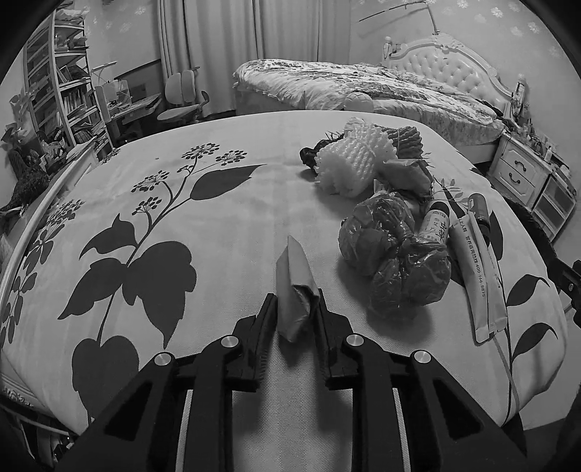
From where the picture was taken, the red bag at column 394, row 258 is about eleven centimetres away.
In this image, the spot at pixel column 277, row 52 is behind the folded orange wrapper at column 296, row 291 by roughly one hundred ninety-three centimetres.
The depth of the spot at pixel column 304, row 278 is ten centimetres.
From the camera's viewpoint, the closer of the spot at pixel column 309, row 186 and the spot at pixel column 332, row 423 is the spot at pixel column 332, row 423.
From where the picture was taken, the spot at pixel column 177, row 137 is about thirty-five centimetres away.
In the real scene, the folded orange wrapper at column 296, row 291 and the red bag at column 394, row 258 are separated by six centimetres, point to point.
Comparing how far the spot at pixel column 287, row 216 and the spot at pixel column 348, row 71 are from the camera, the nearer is the spot at pixel column 287, row 216.
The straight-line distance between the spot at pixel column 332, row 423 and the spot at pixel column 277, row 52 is three hundred eighteen centimetres.
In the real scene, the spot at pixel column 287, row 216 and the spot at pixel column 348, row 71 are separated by one hundred fifty-two centimetres, point to point.
